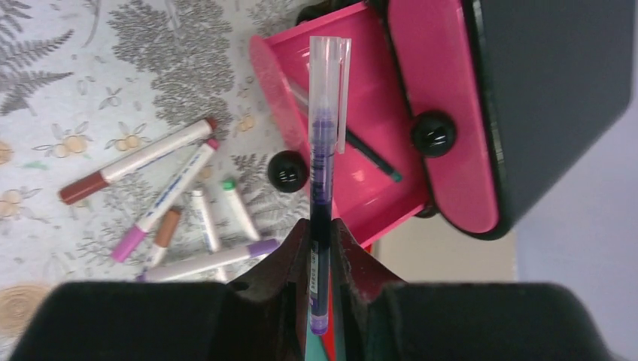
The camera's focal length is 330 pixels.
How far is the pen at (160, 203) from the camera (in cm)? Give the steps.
True span ≈ 12.3 cm
Endpoints: (114, 259), (214, 140)
Apparent span = sqrt((214 - 114)^2 + (259 - 140)^2) = 155 px
Depth = focal length * true span / apparent span = 330 * 12.3 / 155 = 26.2 cm
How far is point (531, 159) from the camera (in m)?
0.215
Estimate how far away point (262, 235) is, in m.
0.327
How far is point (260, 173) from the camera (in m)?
0.313
